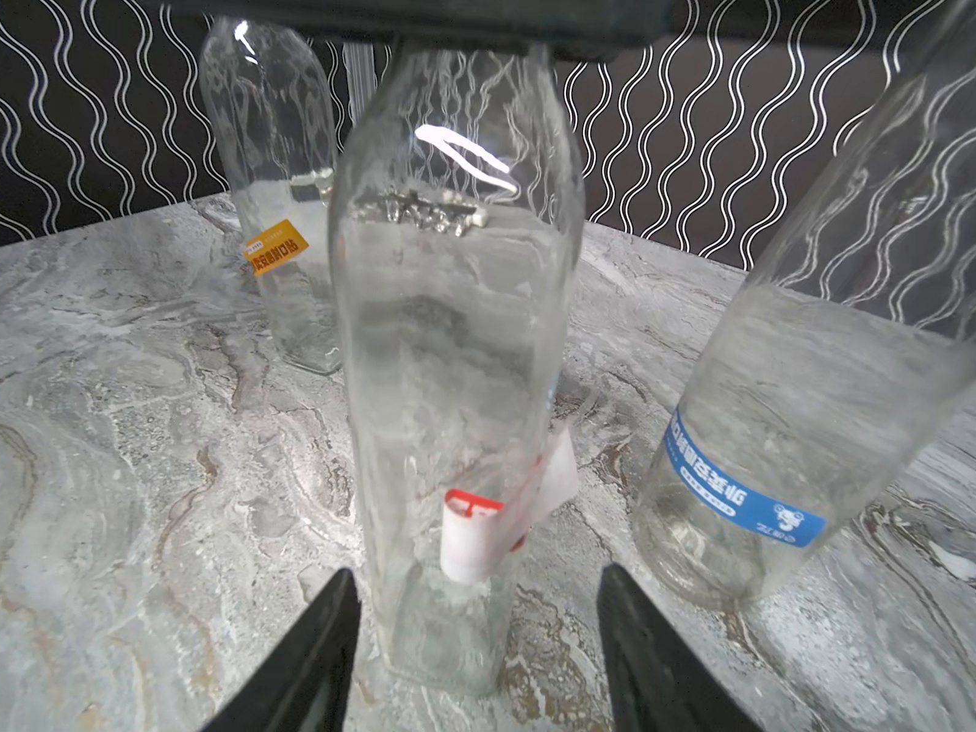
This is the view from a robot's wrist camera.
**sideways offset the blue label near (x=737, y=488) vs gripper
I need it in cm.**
Right 10.1 centimetres

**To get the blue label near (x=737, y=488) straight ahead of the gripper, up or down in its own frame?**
Down

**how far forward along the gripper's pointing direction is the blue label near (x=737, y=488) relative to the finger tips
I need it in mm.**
62 millimetres

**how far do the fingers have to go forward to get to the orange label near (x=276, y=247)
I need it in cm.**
19.7 centimetres

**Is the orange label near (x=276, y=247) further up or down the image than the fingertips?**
Up

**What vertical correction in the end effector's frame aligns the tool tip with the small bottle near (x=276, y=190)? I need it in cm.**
Up 6.3 centimetres

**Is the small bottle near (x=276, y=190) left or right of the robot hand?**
Left

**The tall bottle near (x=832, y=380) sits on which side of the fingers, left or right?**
Right

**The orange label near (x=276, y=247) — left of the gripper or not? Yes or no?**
Yes

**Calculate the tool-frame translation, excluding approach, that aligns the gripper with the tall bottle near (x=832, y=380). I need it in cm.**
Right 11.3 centimetres, up 2.3 centimetres

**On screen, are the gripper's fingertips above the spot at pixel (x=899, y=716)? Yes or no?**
Yes

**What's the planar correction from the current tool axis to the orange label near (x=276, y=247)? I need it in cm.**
Left 13.2 centimetres, up 3.1 centimetres

